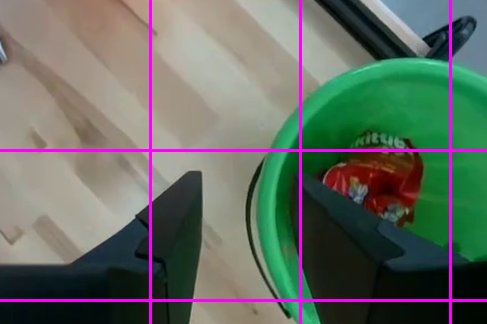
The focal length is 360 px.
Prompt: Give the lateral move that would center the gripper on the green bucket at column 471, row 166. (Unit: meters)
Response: right 0.158

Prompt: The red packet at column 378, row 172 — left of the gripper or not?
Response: No

